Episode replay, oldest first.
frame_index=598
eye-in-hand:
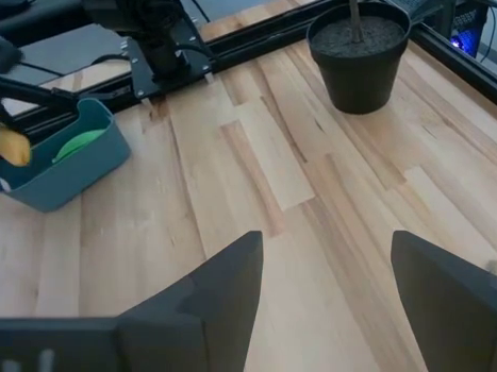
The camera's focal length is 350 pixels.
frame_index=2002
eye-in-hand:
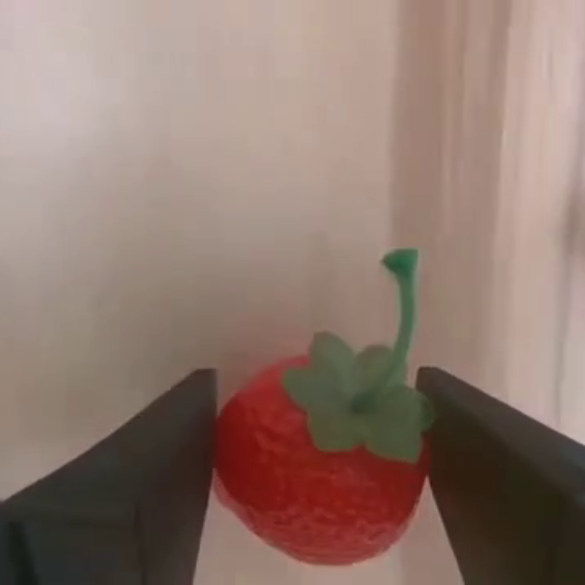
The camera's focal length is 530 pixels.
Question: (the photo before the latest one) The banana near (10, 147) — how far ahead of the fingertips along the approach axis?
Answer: 271 millimetres

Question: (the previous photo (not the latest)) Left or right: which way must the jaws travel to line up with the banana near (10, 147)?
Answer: left

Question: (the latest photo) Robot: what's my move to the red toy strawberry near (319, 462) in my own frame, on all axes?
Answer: left by 2 millimetres / down by 2 millimetres / back by 22 millimetres

